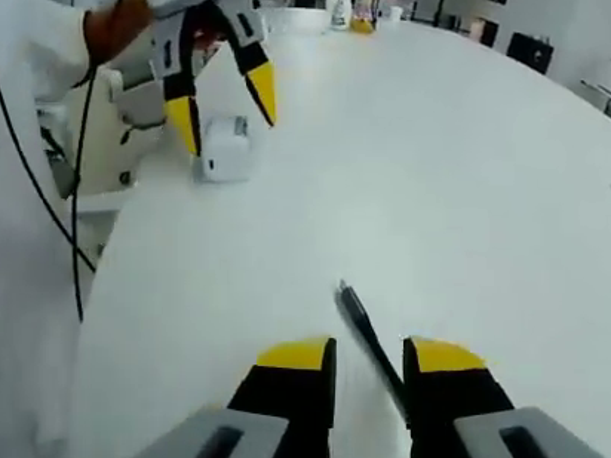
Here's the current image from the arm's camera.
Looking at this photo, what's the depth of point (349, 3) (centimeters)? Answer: 78.0 centimeters
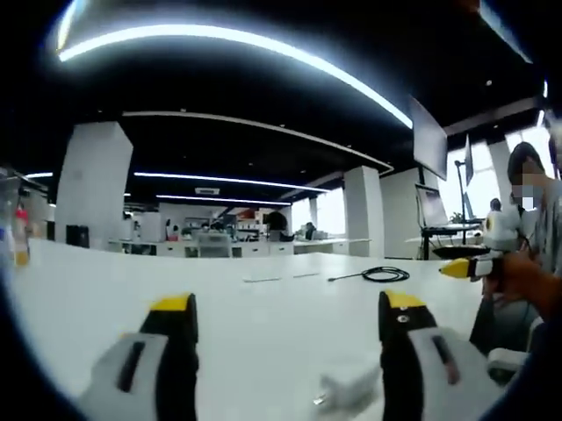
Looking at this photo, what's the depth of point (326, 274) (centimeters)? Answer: 55.4 centimeters
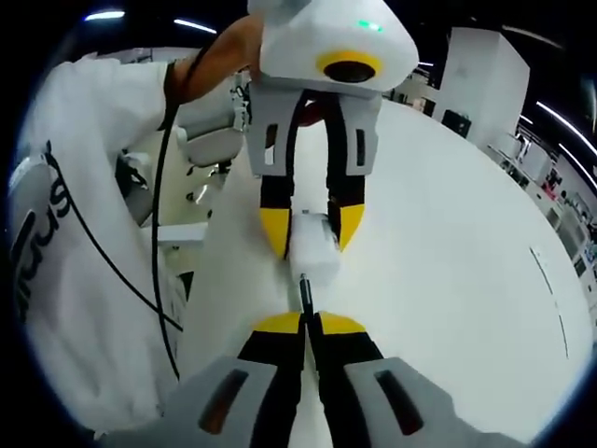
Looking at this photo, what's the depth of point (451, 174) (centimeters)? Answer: 36.6 centimeters
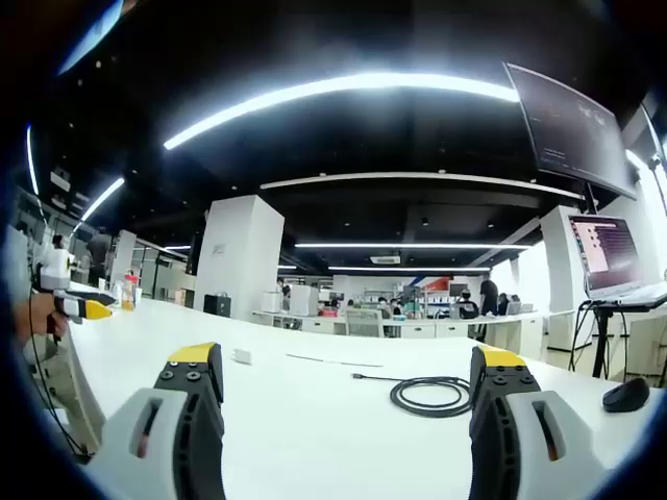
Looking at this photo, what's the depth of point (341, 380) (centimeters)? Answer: 42.8 centimeters
